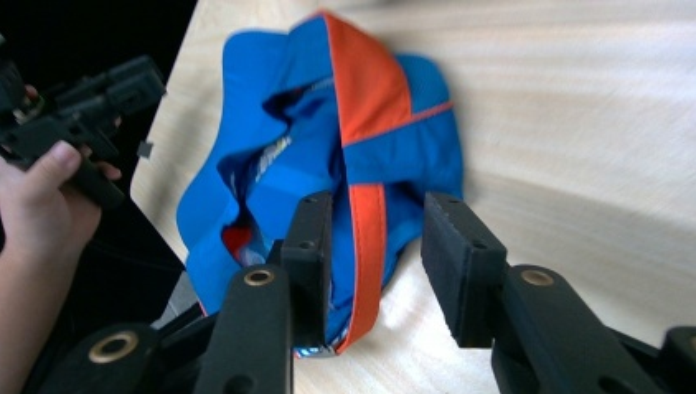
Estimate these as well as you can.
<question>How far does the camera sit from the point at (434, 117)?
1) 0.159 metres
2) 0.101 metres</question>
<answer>1)</answer>
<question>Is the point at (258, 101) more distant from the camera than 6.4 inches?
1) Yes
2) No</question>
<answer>1)</answer>
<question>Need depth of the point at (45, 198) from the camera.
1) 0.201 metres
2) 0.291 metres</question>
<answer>2)</answer>
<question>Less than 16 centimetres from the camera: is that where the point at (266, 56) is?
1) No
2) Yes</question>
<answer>1)</answer>
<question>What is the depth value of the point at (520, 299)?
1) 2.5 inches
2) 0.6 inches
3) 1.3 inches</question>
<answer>1)</answer>
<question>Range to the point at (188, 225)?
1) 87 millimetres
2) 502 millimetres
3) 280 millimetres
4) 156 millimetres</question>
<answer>3)</answer>
